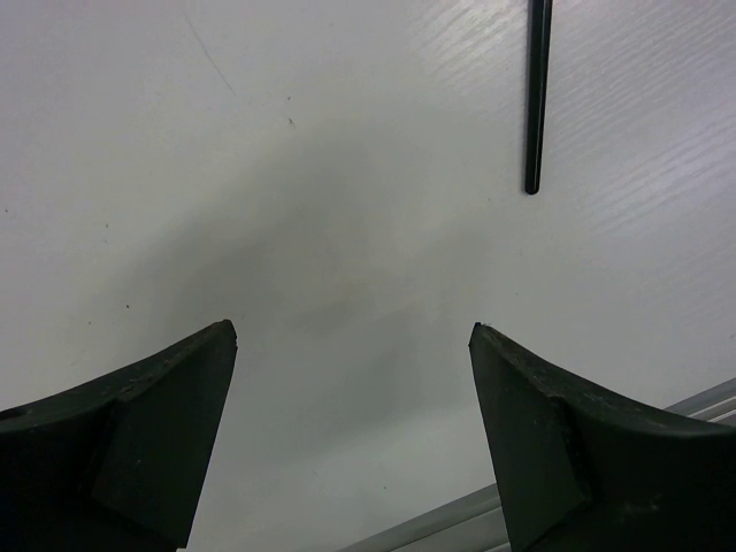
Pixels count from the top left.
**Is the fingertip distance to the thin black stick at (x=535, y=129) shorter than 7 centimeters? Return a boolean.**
False

